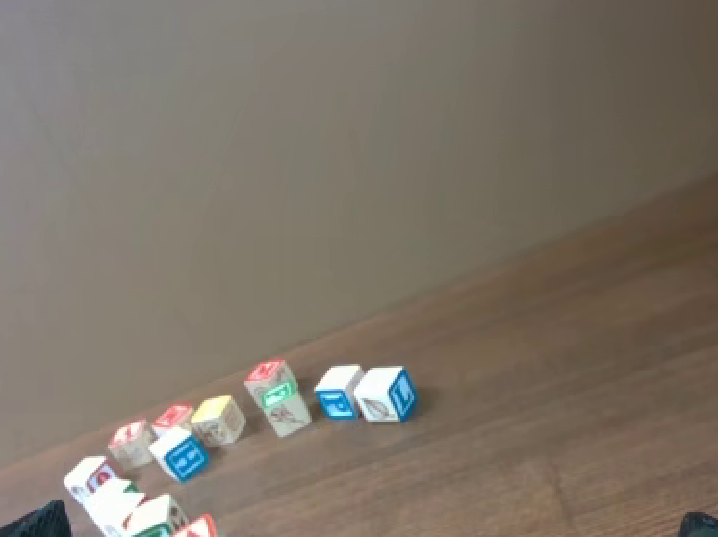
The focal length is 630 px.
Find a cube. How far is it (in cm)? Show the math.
Pixel: (384, 389)
Opposite edges: (355, 393), (416, 393)
Span in the image = 416 − 355 = 61 px
Physical span ≈ 4.5 cm
Distance = focal length × physical span / span in the image = 630 × 4.5 / 61 = 46.5 cm
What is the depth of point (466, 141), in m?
0.573
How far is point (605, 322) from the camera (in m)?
0.457
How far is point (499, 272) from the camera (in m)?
0.602
